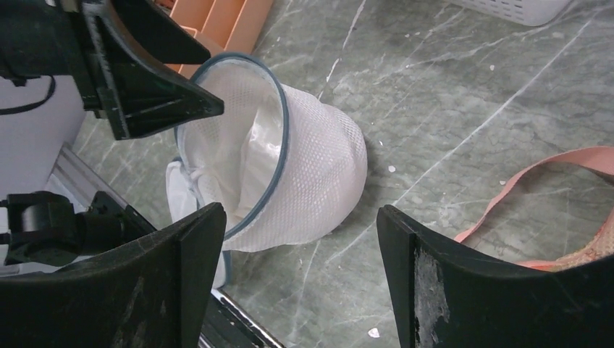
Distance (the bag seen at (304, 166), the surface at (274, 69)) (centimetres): 22.8
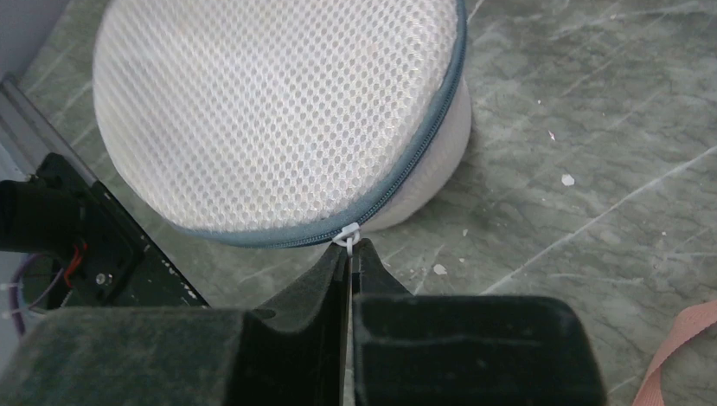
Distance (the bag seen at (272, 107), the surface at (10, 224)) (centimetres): 31.4
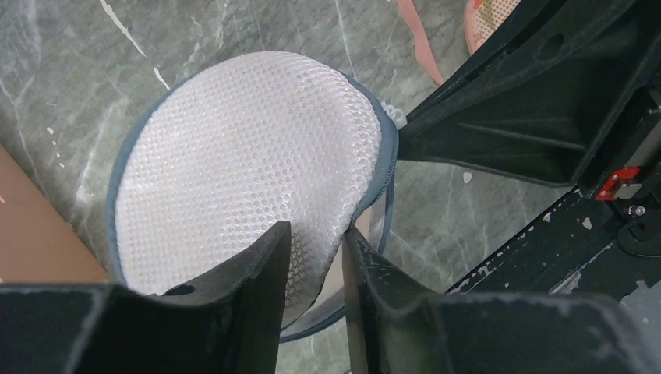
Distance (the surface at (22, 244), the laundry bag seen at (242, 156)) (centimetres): 18.9
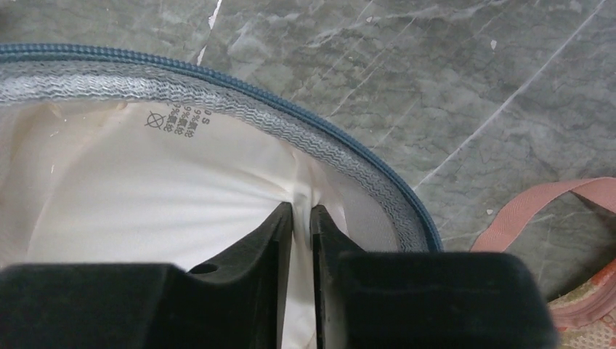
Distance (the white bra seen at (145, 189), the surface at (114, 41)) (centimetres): 9.0
